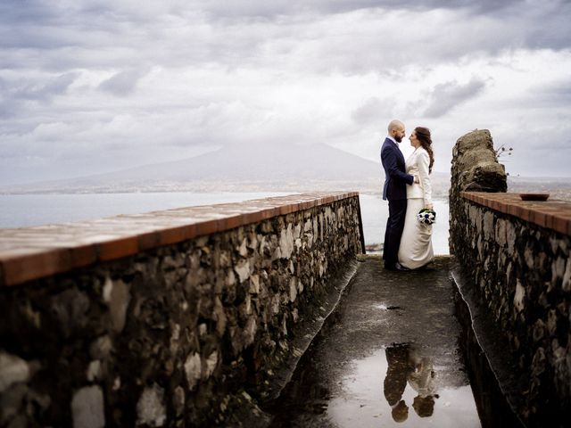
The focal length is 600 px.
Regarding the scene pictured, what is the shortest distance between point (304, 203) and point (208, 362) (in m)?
3.13

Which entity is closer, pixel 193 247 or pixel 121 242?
pixel 121 242

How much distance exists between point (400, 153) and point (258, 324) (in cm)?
548

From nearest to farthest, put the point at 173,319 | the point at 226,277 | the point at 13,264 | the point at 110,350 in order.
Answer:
the point at 13,264 < the point at 110,350 < the point at 173,319 < the point at 226,277

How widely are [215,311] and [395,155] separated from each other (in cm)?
610

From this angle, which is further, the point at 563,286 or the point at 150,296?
the point at 563,286

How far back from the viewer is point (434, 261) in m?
10.3

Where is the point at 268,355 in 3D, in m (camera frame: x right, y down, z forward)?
(-0.13, 1.10, 4.64)

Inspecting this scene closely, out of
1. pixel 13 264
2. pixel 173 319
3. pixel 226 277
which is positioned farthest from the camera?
pixel 226 277

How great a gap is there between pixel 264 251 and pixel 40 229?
6.38 ft

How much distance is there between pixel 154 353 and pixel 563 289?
88.7 inches

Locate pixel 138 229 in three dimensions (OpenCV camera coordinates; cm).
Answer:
(-73, 8, 298)

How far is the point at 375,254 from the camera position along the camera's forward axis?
39.4 ft

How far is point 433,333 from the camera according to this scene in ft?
19.5

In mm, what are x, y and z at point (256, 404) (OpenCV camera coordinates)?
(-195, 1283, 4035)

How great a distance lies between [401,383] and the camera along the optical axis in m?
4.56

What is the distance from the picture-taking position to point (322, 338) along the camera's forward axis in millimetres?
5812

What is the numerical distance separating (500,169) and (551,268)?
23.4ft

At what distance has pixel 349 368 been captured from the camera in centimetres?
495

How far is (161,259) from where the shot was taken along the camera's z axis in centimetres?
298

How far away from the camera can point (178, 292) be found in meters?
3.15

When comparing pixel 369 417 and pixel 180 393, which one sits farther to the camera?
pixel 369 417

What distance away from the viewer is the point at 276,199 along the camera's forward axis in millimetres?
7039
